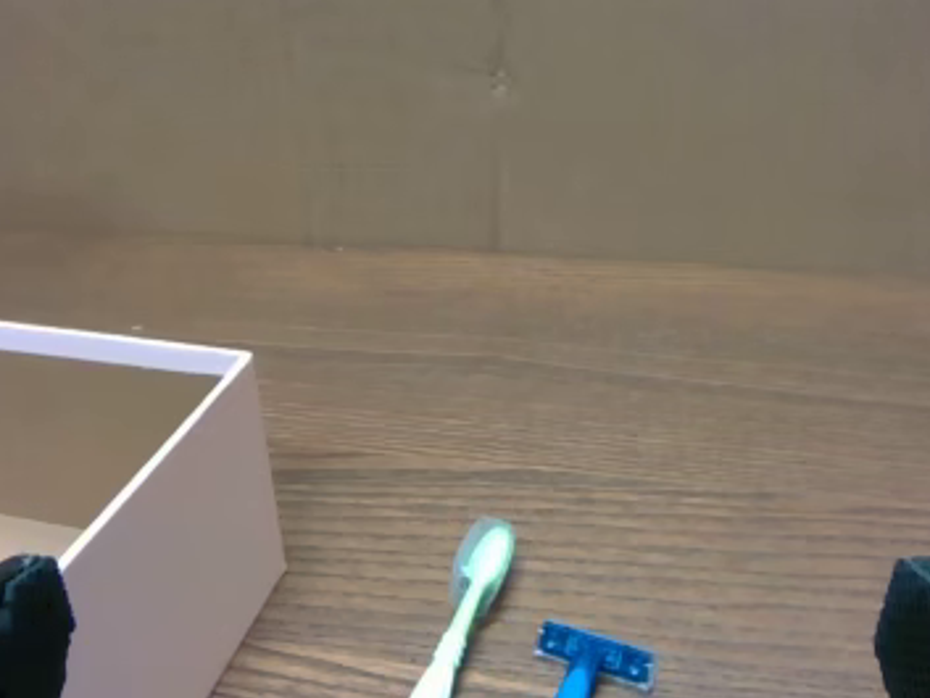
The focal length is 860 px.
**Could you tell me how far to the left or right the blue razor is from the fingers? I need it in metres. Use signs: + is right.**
0.046

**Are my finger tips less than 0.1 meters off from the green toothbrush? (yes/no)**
no

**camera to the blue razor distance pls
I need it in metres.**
0.299

